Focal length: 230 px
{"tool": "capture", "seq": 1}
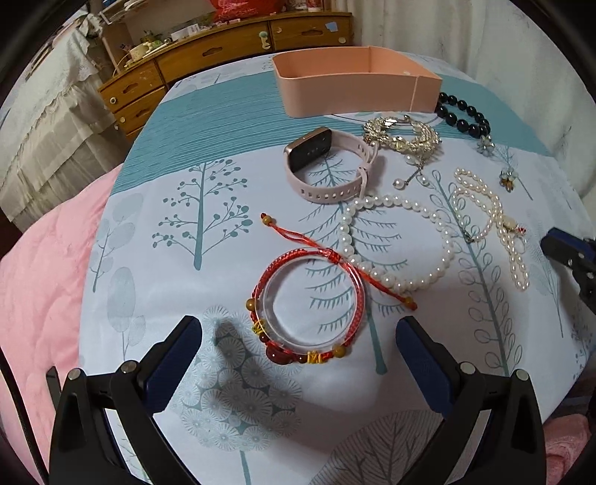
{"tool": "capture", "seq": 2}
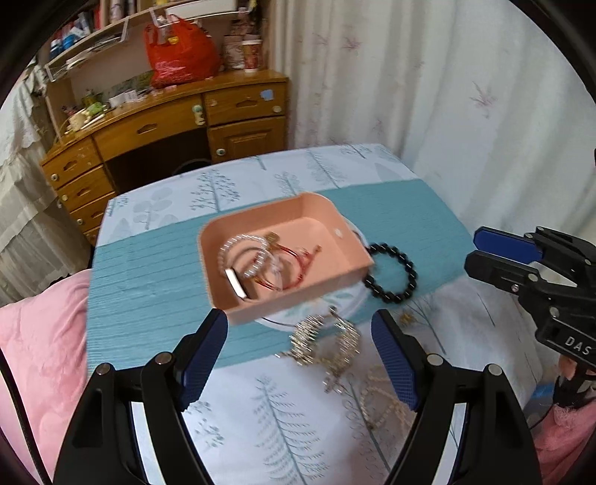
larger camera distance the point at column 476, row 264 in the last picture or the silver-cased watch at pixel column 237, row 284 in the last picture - The silver-cased watch at pixel column 237, row 284 in the last picture
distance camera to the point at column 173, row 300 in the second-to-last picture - 5 in
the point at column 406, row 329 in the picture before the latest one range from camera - 4 in
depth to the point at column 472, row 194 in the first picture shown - 6 in
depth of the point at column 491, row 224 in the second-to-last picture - 5 in
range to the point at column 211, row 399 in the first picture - 4 in
